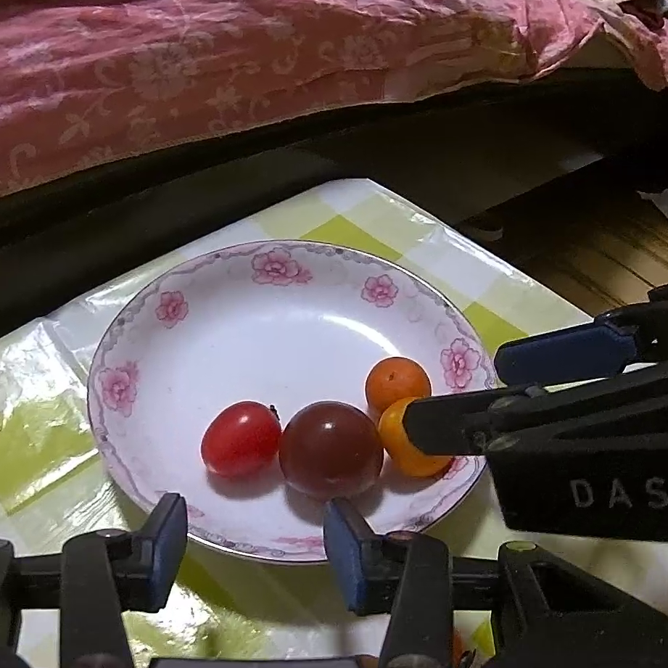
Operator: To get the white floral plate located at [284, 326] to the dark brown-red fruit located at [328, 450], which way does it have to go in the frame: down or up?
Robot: down
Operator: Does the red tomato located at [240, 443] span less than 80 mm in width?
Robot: yep
